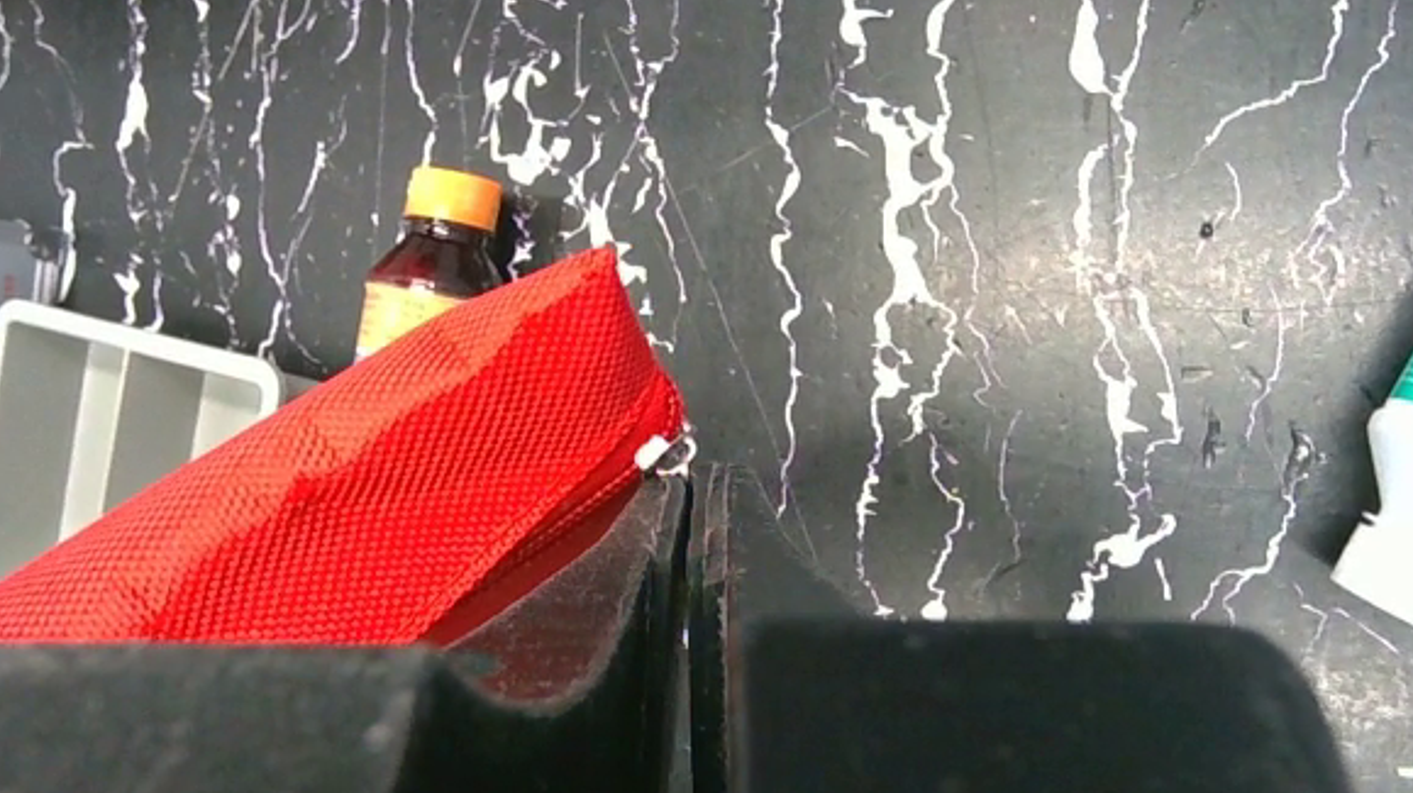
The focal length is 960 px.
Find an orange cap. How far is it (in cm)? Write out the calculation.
Pixel: (457, 196)
Edge pixels: (407, 189), (499, 205)
Size in pixels = √((499 − 407)² + (205 − 189)²) = 93 px
Physical size ≈ 2.8 cm
Depth = focal length × physical size / size in pixels = 960 × 2.8 / 93 = 28.9 cm
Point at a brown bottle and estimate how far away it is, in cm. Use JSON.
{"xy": [440, 267], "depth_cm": 29.6}
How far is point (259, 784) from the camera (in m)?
0.031
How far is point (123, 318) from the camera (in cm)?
38.9
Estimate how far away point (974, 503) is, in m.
0.277
